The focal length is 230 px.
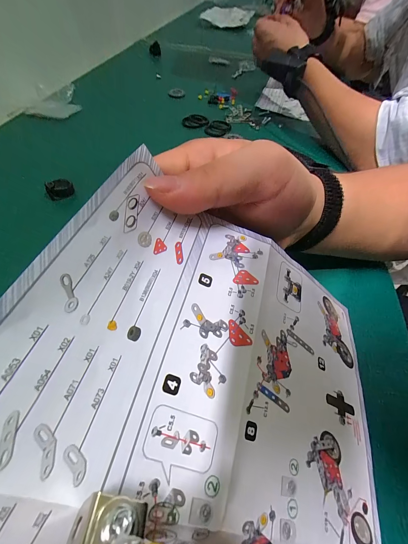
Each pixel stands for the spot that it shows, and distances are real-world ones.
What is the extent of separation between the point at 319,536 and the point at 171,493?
0.213 ft

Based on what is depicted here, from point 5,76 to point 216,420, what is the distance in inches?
23.67

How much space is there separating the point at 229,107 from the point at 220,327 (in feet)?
1.646

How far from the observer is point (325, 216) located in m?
0.170

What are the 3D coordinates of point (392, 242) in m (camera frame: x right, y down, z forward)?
(0.175, -0.027, 0.215)

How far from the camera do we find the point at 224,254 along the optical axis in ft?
0.376

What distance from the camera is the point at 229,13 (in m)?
0.838

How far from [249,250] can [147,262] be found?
54 mm

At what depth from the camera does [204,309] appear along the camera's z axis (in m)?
0.096

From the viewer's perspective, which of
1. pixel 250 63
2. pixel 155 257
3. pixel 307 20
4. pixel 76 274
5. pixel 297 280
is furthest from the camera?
pixel 250 63

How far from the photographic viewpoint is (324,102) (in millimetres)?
331

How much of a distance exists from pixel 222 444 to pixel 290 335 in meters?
0.058

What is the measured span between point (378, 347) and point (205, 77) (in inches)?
26.37

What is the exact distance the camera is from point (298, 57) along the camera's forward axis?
0.349m

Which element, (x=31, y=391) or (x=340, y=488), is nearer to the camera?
(x=31, y=391)

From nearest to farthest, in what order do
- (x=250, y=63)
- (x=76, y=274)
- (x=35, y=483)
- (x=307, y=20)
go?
1. (x=35, y=483)
2. (x=76, y=274)
3. (x=307, y=20)
4. (x=250, y=63)

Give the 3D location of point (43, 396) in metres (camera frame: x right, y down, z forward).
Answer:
(-0.042, 0.033, 0.061)

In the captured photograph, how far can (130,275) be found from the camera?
0.297ft

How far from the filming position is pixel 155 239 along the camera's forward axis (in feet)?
0.340

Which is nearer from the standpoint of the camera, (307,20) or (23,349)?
(23,349)

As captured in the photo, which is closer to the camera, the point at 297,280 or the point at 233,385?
the point at 233,385

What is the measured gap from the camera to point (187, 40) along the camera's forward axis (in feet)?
2.784

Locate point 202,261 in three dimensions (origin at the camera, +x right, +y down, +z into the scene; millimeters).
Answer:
(-1, -5, 108)
